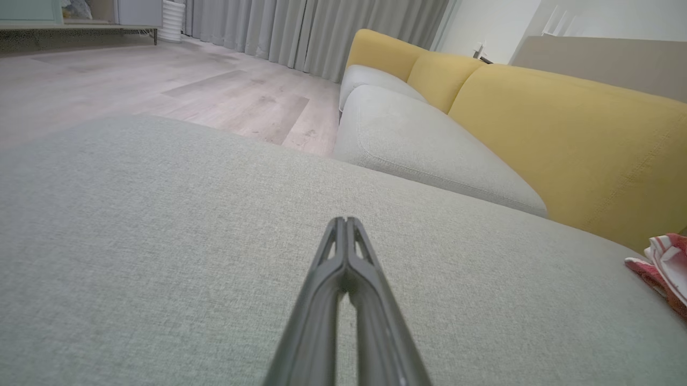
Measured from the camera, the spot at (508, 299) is 23.5 centimeters away.
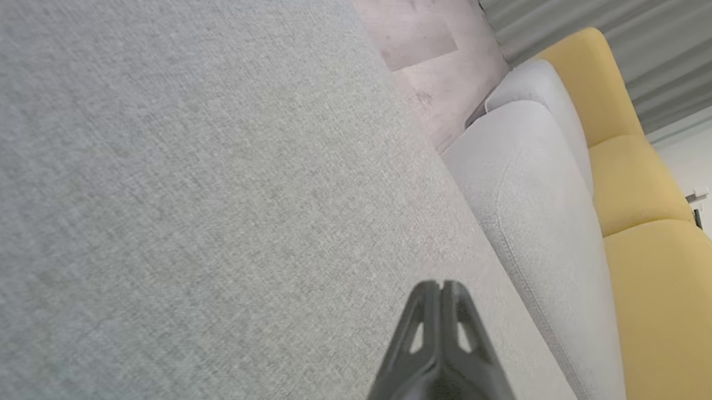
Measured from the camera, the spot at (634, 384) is 85.4 centimeters away.
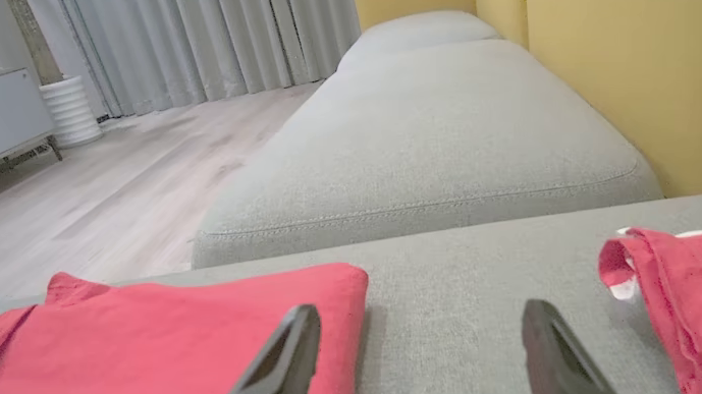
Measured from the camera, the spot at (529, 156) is 55.2 centimeters away.
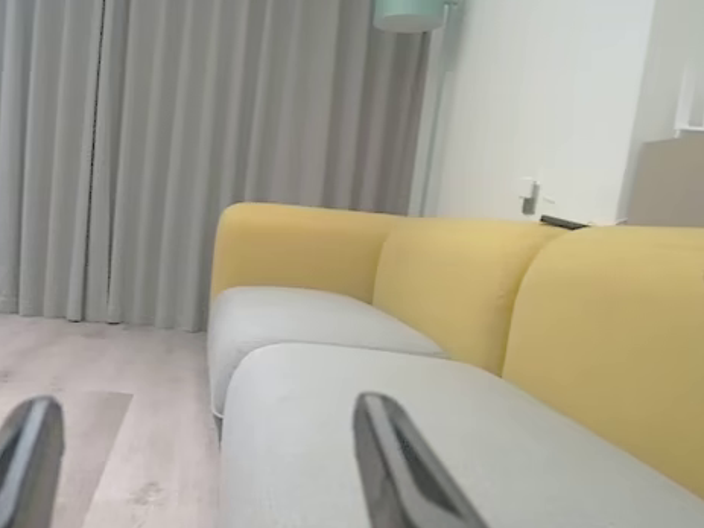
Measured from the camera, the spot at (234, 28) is 362.9 centimeters away.
